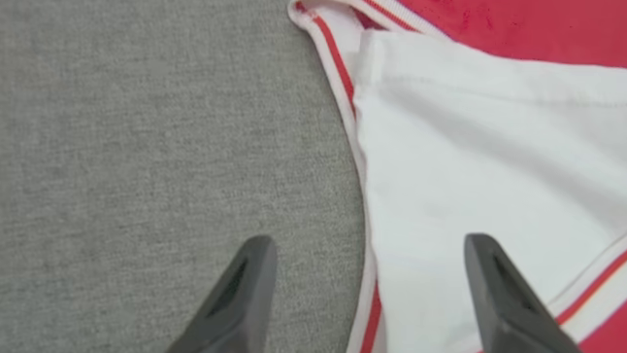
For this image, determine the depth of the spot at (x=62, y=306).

0.147 meters

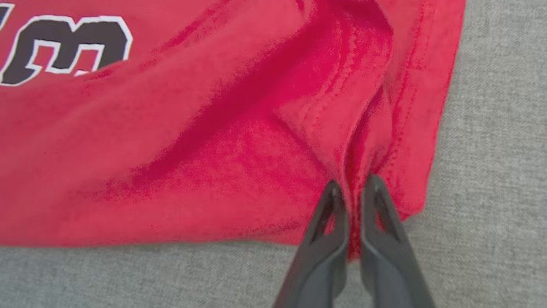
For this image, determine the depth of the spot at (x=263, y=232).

0.125 meters

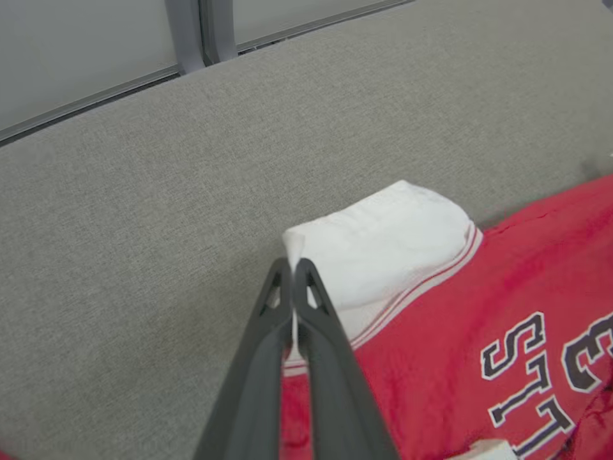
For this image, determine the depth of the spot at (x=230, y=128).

0.241 meters

